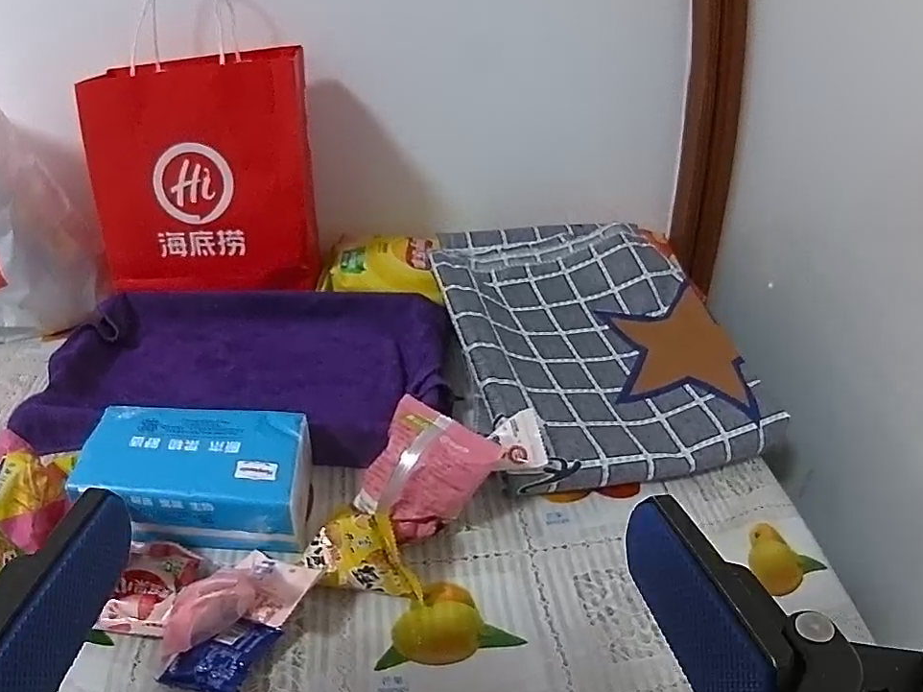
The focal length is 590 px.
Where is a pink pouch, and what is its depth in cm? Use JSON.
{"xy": [432, 464], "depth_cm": 35.3}
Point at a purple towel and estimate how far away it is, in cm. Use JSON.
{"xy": [336, 360], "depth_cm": 54.8}
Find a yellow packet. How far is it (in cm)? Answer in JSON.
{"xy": [352, 551], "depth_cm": 32.4}
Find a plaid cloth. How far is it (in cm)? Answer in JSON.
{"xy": [528, 295], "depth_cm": 58.5}
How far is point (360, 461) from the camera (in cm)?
43.1
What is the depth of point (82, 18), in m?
0.56
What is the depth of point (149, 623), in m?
0.30
